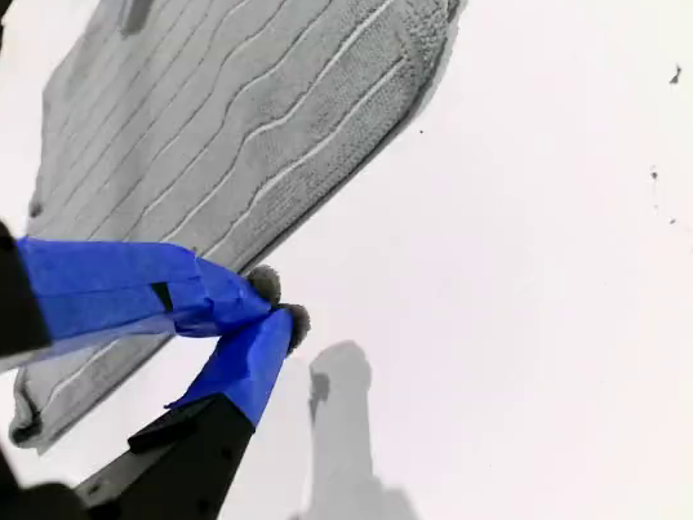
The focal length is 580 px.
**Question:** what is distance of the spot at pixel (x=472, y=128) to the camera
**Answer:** 0.148 metres.

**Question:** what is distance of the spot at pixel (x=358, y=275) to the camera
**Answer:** 0.161 metres.

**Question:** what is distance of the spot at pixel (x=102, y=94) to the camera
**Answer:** 0.357 metres.

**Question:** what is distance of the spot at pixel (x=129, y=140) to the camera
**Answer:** 0.305 metres.

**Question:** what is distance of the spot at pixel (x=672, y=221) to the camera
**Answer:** 0.109 metres.

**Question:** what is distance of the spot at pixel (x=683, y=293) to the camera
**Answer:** 0.105 metres.

